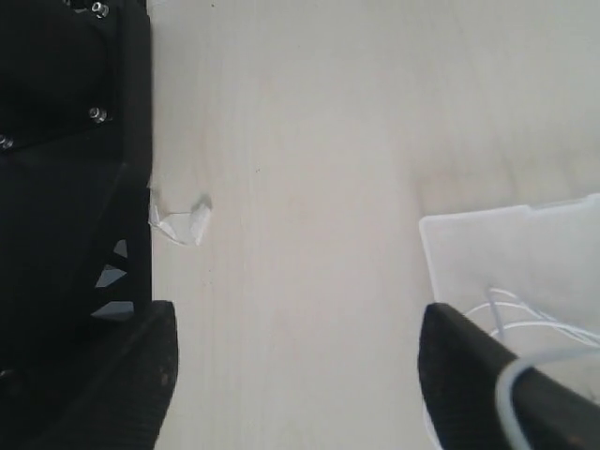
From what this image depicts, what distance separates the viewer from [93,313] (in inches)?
11.08

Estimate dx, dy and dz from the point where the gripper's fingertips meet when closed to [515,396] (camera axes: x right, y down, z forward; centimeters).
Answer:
(3.6, -0.1, -4.4)

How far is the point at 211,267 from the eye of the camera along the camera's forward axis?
25.6cm

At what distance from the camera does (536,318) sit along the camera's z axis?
19.8 centimetres

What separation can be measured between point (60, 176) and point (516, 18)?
0.264 m

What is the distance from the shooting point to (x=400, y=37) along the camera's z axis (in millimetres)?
250

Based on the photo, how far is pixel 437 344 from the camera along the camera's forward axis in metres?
0.108

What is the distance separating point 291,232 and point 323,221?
0.062 ft

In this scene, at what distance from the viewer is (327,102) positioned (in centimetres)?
25.5

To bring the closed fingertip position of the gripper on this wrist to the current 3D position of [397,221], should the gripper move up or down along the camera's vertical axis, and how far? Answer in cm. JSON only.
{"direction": "up", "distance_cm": 2.5}

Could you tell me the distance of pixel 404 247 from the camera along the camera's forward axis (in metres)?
0.223

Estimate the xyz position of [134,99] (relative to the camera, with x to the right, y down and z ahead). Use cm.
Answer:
(-9.8, -6.4, 27.8)

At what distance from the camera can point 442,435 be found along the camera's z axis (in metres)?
0.106

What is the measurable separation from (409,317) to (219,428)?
11.0cm

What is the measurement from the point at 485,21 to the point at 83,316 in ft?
0.918

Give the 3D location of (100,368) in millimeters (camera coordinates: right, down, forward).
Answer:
(-35, 29, 83)

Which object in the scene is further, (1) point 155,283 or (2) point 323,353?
(1) point 155,283

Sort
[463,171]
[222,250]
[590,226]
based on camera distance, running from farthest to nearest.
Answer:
1. [222,250]
2. [463,171]
3. [590,226]

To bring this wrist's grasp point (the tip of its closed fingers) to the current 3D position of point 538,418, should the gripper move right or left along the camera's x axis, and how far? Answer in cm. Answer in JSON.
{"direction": "right", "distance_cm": 3.6}

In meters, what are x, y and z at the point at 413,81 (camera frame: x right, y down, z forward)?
(0.060, -0.065, 0.242)

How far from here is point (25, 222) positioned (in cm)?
28.5

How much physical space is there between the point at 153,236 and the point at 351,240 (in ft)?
0.391

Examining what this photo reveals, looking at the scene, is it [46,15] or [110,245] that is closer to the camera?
[46,15]

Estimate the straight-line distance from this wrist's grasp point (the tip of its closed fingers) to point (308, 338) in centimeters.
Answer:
11.3

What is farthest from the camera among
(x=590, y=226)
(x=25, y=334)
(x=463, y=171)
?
(x=25, y=334)
